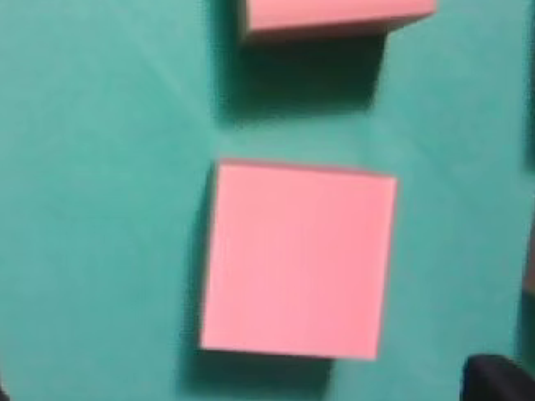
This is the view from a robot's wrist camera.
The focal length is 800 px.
**Question:** How wide does the cubes at (x=296, y=258) measure (centimeters)? Just the number.
**Answer:** 3.1

**Question:** What depth would a depth sensor at the camera report for the cubes at (x=296, y=258) (centimeters)? Just the number.
**Answer:** 13.7

